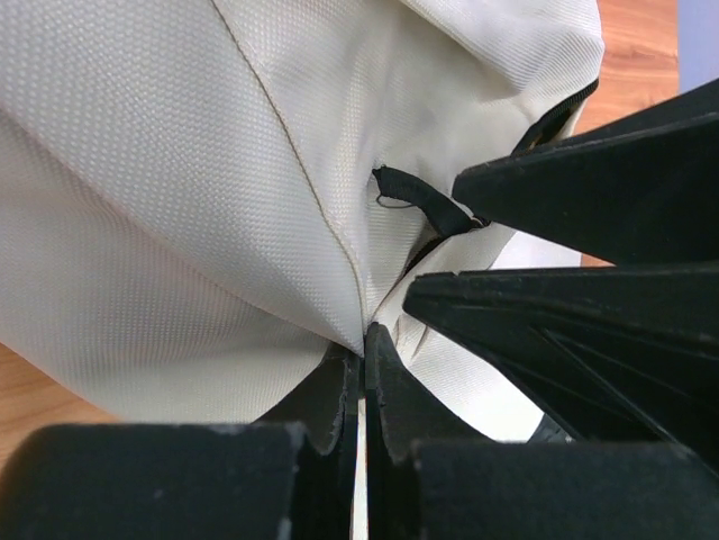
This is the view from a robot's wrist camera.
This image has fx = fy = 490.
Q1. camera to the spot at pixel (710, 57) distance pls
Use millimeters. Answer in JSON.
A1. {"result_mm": 606}

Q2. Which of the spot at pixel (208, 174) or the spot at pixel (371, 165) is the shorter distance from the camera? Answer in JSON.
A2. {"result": "spot at pixel (208, 174)"}

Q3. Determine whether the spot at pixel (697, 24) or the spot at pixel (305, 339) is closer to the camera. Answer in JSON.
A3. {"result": "spot at pixel (305, 339)"}

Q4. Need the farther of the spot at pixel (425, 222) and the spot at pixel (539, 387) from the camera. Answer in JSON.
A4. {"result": "spot at pixel (425, 222)"}

